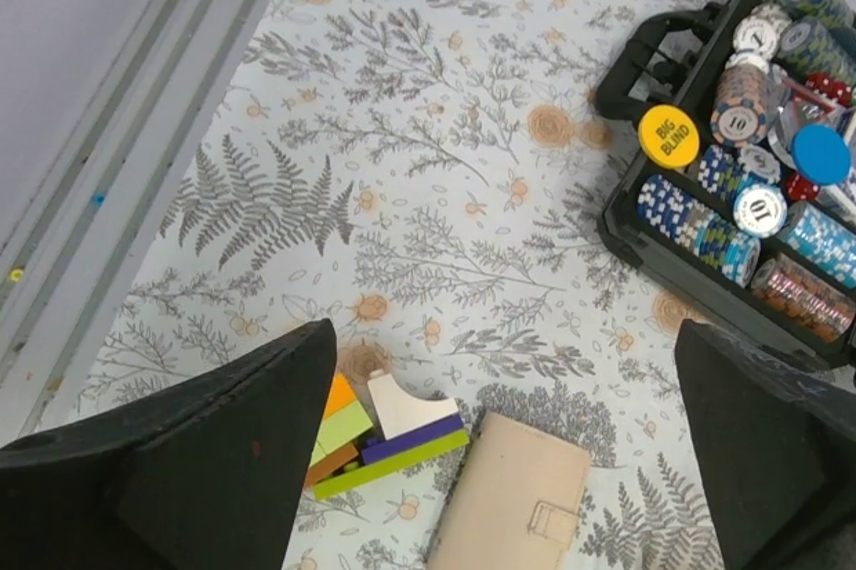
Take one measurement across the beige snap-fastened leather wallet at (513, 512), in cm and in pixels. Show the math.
True size ≈ 8.3 cm
Edge pixels: (454, 488), (574, 538)
Apparent size = √((574 − 454)² + (538 − 488)²) = 130 px
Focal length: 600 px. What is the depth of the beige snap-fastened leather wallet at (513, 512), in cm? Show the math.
Depth = focal length × true size / apparent size = 600 × 8.3 / 130 = 38.3 cm
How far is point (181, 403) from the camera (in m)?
0.089
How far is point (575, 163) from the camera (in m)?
0.487
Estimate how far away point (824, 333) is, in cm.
42.7
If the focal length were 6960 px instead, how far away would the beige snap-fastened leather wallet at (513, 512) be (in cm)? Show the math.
Depth = focal length × true size / apparent size = 6960 × 8.3 / 130 = 444.4 cm
